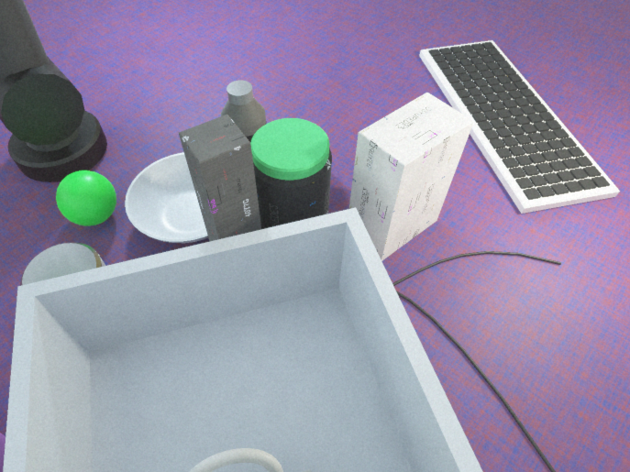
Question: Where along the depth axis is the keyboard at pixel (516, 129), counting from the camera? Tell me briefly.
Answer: Estimated at 0.656 meters.

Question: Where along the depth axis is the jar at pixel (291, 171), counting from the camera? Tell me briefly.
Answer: Estimated at 0.439 meters.

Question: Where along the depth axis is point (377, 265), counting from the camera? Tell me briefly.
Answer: Estimated at 0.389 meters.

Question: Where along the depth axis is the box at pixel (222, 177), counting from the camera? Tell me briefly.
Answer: Estimated at 0.385 meters.

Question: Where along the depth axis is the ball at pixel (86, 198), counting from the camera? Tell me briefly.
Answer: Estimated at 0.514 meters.

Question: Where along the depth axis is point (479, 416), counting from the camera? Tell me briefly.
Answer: Estimated at 0.431 meters.

